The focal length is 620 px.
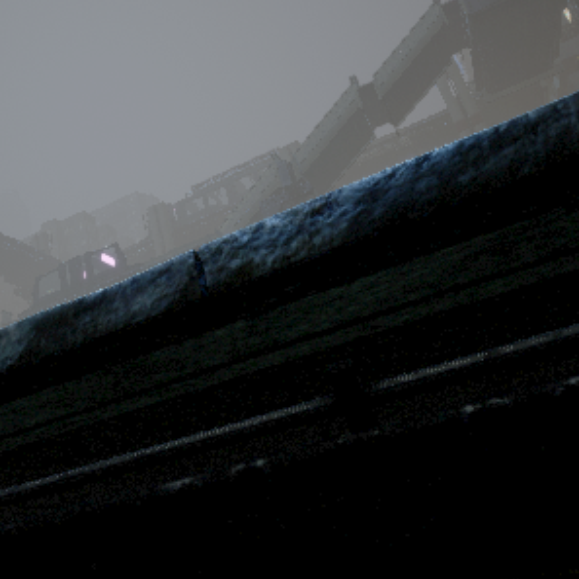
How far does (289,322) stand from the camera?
1.94 metres

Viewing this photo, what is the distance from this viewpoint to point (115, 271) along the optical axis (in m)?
44.6

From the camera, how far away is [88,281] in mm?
45121

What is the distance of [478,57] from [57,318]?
164 feet

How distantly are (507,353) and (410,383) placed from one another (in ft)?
0.95

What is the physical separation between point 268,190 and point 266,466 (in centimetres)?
4121

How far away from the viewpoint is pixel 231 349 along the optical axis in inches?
81.4

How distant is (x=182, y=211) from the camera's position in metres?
65.7

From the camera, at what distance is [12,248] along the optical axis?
58350 millimetres

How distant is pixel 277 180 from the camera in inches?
1634

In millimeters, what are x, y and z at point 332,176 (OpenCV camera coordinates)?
(2792, -8131, 45074)

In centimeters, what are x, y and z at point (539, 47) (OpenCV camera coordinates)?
(1708, -1707, 4631)

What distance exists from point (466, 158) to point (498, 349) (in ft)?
3.06

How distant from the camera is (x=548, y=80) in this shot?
6151 cm

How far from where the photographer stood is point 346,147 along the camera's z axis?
144ft

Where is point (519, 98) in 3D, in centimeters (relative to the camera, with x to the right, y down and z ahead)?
(1964, -1689, 5778)
